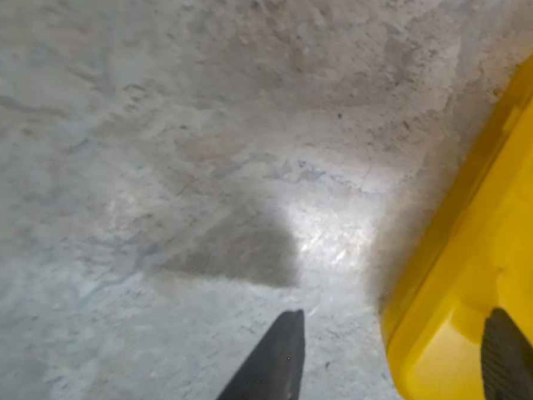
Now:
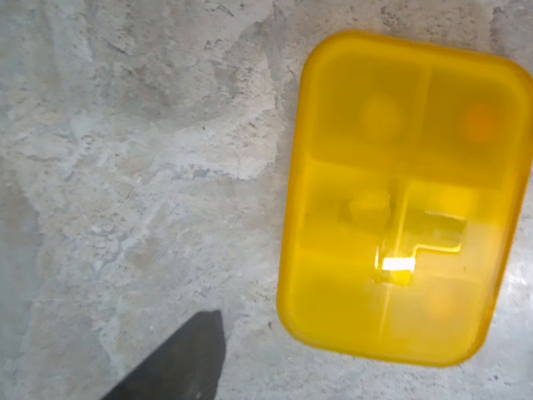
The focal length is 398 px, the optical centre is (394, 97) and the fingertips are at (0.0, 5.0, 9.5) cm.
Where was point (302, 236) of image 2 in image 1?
[464, 283]
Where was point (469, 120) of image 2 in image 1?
out of view
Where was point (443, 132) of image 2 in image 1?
out of view
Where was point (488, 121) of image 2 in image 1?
out of view
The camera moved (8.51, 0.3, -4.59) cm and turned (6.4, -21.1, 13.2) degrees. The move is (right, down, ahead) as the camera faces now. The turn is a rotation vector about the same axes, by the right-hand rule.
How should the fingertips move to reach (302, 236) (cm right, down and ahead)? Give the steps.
Match in image 1: (464, 283)
Lens distortion: small
Corrected for the turn = (464, 283) rotated by (-6.4, 21.1, -13.2) degrees = (705, 335)
Shift in x = 705 − 302 = 403 px
Pixels from centre = 705 − 394 = 311 px
Depth = (focal length × move right − pixels from centre × move ahead) ÷ shift = (398 × 8.51 − 311 × (-4.59)) ÷ 403 = (3386.98 − (-1427.49)) ÷ 403 = 4814.47 ÷ 403 = 11.9 cm
Right of the camera ≈ -2.7 cm
Down from the camera ≈ 3.9 cm
From the fingertips = (right, down, depth) − fingertips = (-2.7, 3.9, 11.9) − (0.0, 5.0, 9.5) = (-2.7, -1.1, 2.4) cm
Would the fingertips close on that exact spot? no
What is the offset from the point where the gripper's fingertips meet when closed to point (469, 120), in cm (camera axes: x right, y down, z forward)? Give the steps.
Match in image 1: out of view, so can't triangulate
Estimated depth ≈ 11.4 cm
Right of the camera = (x − centre x) × depth ÷ focal length = (469 − 394) × 11.4 ÷ 398 = 2.1 cm
Down from the camera = (y − centre y) × depth ÷ focal length = (120 − 97) × 11.4 ÷ 398 = 0.7 cm
From the fingertips = (right, down, depth) − fingertips = (2.1, 0.7, 11.4) − (0.0, 5.0, 9.5) = (2.1, -4.3, 1.9) cm
Would the fingertips close on that exact spot? no
